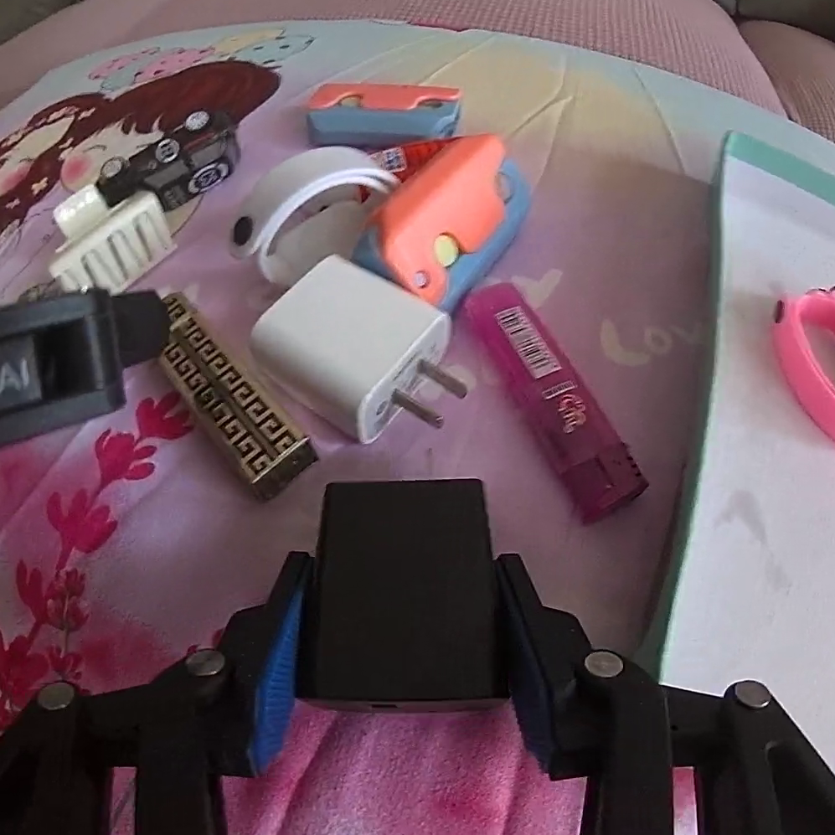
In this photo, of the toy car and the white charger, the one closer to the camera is the white charger.
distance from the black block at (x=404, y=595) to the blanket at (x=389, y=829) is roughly 6 cm
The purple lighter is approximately 2 cm in width.
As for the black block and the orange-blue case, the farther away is the orange-blue case.
